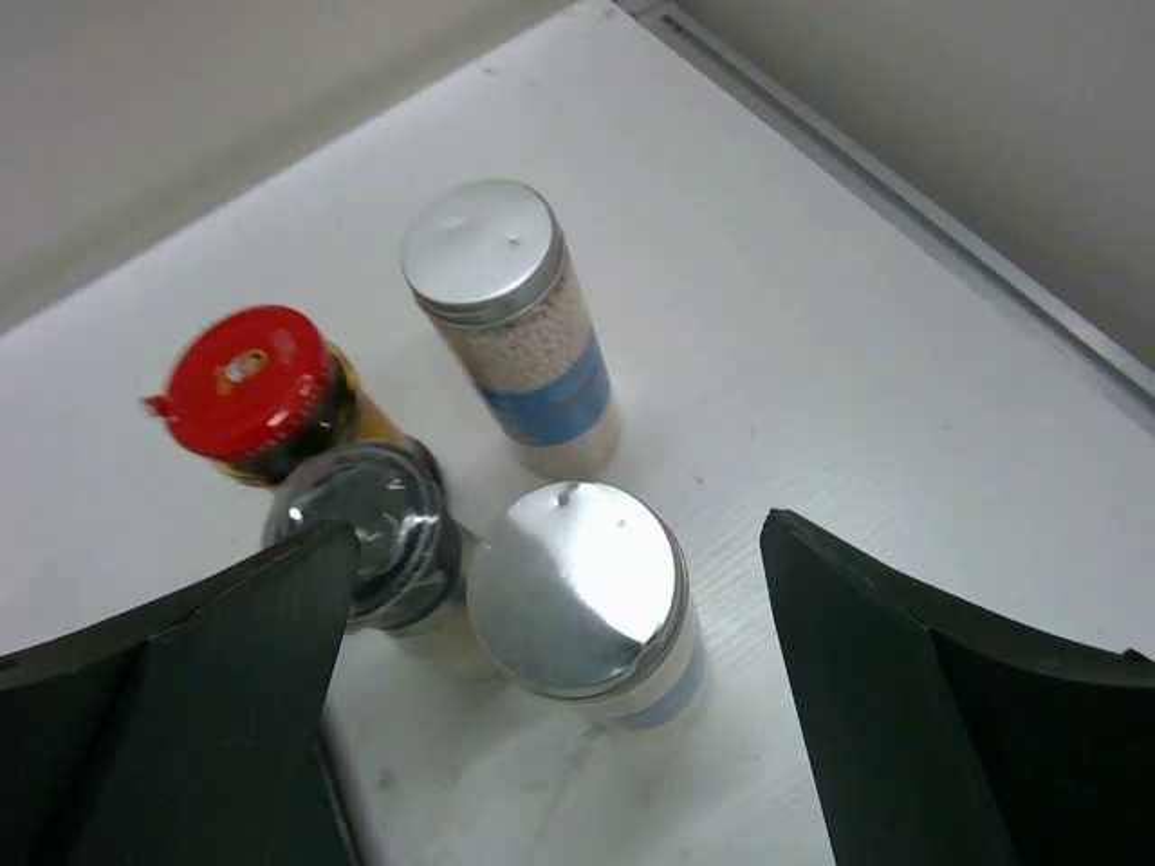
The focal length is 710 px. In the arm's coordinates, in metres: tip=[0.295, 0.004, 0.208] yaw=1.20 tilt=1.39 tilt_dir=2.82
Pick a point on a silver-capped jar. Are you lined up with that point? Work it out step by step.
Silver-capped jar: pixel (578, 594)
Going straight down, the gripper lands at: (599, 587)
Gap right in the image ≈ -0.006 m
Gap up in the image ≈ -0.001 m
Image right, in the arm's axes = (cos(yaw), sin(yaw)) = (cos(1.20), sin(1.20)) = (0.362, 0.932)
Image up, in the arm's axes = (-sin(yaw), cos(yaw)) = (-0.932, 0.362)
Move = gap right × image right + gap up × image up = -0.006 × (0.362, 0.932) + (-0.001) × (-0.932, 0.362) = (-0.001, -0.006) m
Target = tip + move = (0.295, 0.004) + (-0.001, -0.006) = (0.294, -0.002) m
Length of the move = √((-0.001)² + (-0.006)²) = 0.006 m
Lined up (within 0.02 m)? 0.006 < 0.02, so yes
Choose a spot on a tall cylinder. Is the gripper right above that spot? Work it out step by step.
Tall cylinder: pixel (504, 314)
Going straight down, the gripper lands at: (599, 587)
Gap right in the image ≈ -0.033 m
Gap up in the image ≈ 0.101 m
Image right, in the arm's axes = (cos(yaw), sin(yaw)) = (cos(1.20), sin(1.20)) = (0.362, 0.932)
Image up, in the arm's axes = (-sin(yaw), cos(yaw)) = (-0.932, 0.362)
Move = gap right × image right + gap up × image up = -0.033 × (0.362, 0.932) + 0.101 × (-0.932, 0.362) = (-0.106, 0.006) m
Target = tip + move = (0.295, 0.004) + (-0.106, 0.006) = (0.189, 0.010) m
Length of the move = √((-0.106)² + 0.006²) = 0.106 m
Lined up (within 0.02 m)? 0.106 ≥ 0.02, so no
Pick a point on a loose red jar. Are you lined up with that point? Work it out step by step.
Loose red jar: pixel (253, 388)
Going straight down, the gripper lands at: (599, 587)
Gap right in the image ≈ -0.129 m
Gap up in the image ≈ 0.087 m
Image right, in the arm's axes = (cos(yaw), sin(yaw)) = (cos(1.20), sin(1.20)) = (0.362, 0.932)
Image up, in the arm's axes = (-sin(yaw), cos(yaw)) = (-0.932, 0.362)
Move = gap right × image right + gap up × image up = -0.129 × (0.362, 0.932) + 0.087 × (-0.932, 0.362) = (-0.128, -0.089) m
Target = tip + move = (0.295, 0.004) + (-0.128, -0.089) = (0.167, -0.085) m
Length of the move = √((-0.128)² + (-0.089)²) = 0.156 m
Lined up (within 0.02 m)? 0.156 ≥ 0.02, so no
